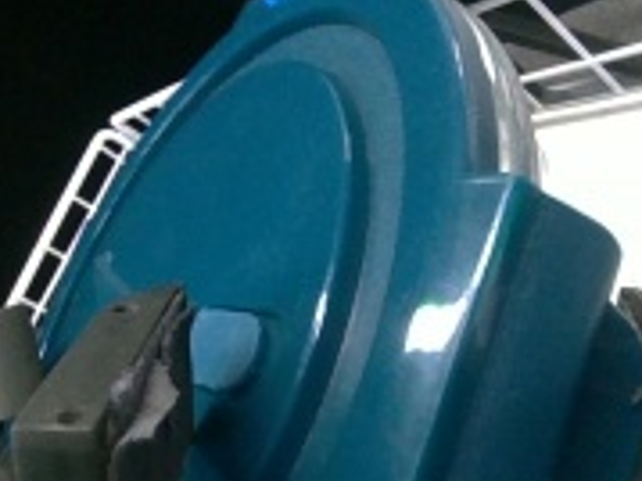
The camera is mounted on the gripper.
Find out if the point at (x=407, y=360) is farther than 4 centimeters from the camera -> yep
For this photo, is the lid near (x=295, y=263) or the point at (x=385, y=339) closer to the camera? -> the point at (x=385, y=339)
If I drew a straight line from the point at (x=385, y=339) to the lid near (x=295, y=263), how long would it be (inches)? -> 1.0 inches
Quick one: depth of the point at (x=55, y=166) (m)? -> 1.184 meters
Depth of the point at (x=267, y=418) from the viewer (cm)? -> 9.0 centimeters
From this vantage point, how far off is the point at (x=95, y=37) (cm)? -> 126.2 centimeters
